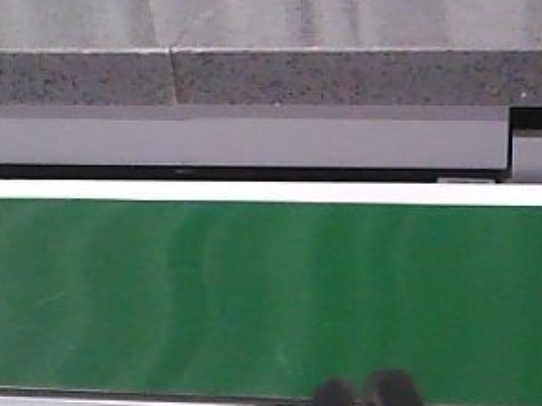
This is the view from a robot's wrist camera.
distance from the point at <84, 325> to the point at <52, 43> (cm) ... 31.6
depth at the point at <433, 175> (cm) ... 59.9
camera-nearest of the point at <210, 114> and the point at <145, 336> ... point at <145, 336>
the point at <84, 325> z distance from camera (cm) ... 36.3
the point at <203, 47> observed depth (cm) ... 59.1
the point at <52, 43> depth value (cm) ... 62.8
